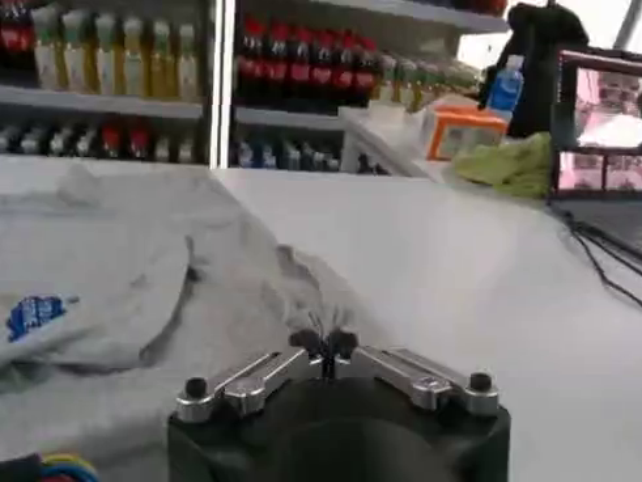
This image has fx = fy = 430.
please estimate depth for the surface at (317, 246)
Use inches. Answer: 17.8 in
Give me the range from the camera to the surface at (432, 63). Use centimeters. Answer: 145.4 cm
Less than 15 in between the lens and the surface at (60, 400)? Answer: yep
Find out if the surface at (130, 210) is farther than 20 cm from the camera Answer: yep
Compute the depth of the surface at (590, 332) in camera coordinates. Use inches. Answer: 15.3 in
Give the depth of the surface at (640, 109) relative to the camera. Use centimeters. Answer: 74.0 cm
